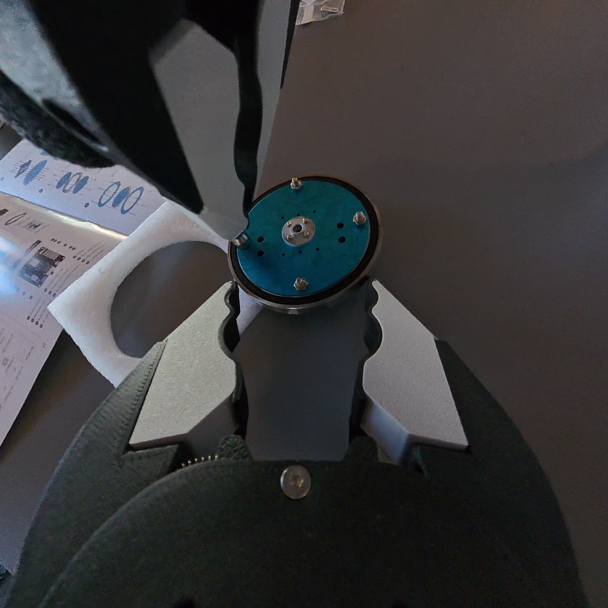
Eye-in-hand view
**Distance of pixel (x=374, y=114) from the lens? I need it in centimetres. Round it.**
about 21 centimetres

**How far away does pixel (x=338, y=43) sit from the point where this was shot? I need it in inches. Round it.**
about 10 inches

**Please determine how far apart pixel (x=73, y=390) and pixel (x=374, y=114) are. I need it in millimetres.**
about 309 millimetres

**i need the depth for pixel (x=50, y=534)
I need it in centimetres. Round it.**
about 5 centimetres

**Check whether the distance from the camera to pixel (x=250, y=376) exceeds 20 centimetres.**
nope

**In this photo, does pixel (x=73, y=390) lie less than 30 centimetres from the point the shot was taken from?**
yep

